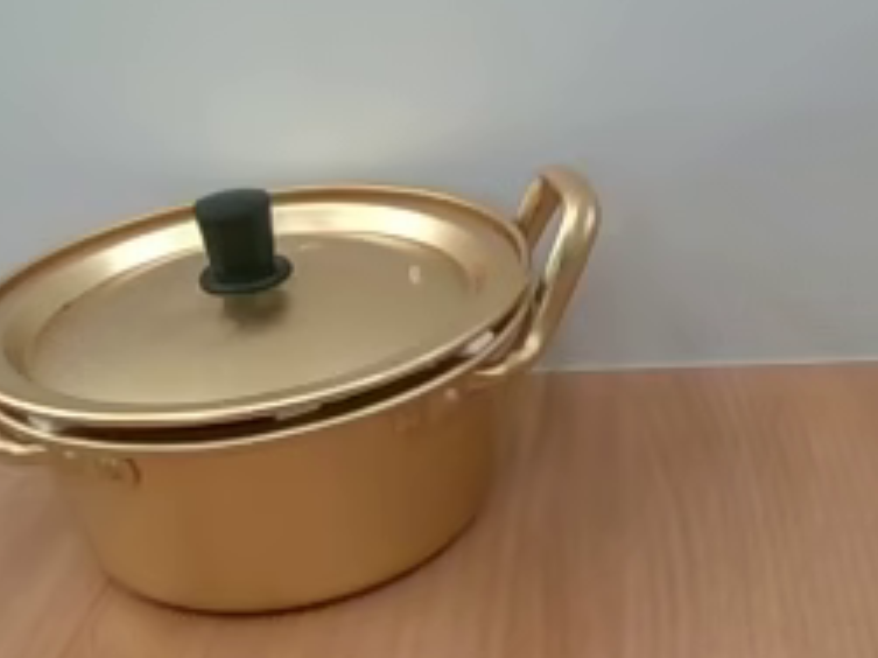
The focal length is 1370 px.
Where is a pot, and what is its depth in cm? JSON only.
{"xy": [285, 509], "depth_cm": 36.2}
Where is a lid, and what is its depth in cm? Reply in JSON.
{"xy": [141, 309], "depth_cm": 40.3}
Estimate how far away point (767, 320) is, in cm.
48.7
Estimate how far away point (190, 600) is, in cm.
38.5
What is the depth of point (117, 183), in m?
0.488
